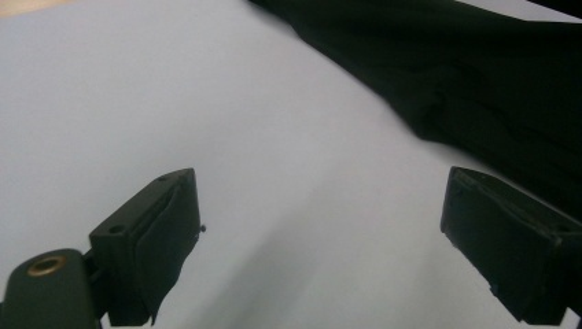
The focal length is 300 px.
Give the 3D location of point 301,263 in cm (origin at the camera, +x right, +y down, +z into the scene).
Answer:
(0.5, 4.9, 14.6)

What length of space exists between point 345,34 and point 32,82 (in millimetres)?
244

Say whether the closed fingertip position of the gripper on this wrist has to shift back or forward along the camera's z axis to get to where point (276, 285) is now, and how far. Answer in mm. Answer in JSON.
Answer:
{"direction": "forward", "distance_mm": 25}

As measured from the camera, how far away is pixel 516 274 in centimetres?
6.9

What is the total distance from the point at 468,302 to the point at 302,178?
0.10m

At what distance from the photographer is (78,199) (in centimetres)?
15.3

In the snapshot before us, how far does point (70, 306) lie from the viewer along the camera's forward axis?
49 millimetres

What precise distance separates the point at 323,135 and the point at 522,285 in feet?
0.47

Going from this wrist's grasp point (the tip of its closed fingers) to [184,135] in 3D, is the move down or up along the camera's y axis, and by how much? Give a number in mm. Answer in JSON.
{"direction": "up", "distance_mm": 26}

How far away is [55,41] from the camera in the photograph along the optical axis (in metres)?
0.23

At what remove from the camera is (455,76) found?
0.26 metres

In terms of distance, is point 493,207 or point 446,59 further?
point 446,59

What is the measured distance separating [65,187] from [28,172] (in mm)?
24

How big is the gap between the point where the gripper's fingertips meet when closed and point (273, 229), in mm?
53

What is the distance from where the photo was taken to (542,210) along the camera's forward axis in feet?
0.23

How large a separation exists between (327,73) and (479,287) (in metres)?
0.18

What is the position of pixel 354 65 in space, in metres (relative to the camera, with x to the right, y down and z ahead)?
(0.052, -0.082, 0.244)

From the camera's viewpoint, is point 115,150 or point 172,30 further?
point 172,30

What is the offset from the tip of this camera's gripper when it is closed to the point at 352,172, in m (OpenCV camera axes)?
(0.028, -0.003, 0.071)

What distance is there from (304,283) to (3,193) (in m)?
0.16

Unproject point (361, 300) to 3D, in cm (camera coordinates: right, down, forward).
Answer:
(3.3, 6.4, 13.9)

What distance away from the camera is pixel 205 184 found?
0.548ft

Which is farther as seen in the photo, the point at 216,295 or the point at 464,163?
the point at 464,163

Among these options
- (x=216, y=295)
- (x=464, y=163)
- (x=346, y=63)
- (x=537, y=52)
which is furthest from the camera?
(x=537, y=52)

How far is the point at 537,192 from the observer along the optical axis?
191 mm

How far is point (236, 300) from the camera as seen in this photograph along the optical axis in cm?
13.2

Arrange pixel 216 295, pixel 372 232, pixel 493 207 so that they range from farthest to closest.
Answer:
pixel 372 232 > pixel 216 295 > pixel 493 207
